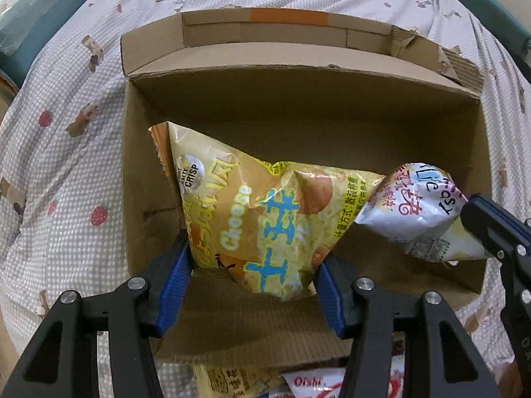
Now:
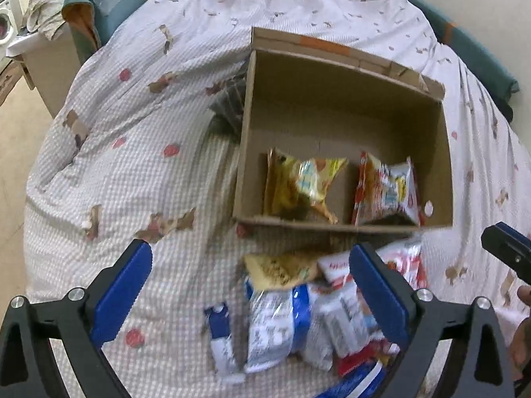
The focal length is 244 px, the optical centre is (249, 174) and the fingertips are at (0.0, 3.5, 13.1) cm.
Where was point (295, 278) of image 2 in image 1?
[251, 391]
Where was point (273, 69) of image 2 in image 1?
[178, 89]
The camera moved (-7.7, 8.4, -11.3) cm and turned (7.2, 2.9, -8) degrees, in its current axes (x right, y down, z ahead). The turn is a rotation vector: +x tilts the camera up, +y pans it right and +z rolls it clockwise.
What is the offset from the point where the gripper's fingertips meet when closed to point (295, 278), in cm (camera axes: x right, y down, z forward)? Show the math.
Same point in image 1: (251, 391)
Lens distortion: too large to triangulate
Depth ≈ 22.7 cm
Right of the camera ≈ 4.6 cm
Down from the camera ≈ 10.5 cm
Offset = (right, down, depth) - fingertips = (4.6, 10.5, 22.7) - (0.0, 3.5, 13.1) = (4.6, 7.0, 9.6) cm
Is that point where the fingertips would close? no
